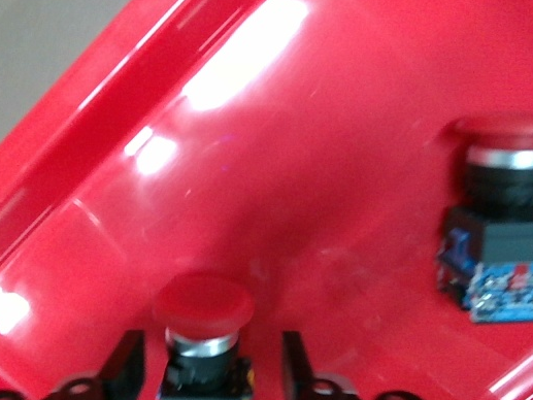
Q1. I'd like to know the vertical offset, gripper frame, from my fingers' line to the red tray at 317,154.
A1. up 8.0 cm

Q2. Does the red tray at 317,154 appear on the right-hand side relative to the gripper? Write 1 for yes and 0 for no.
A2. 1

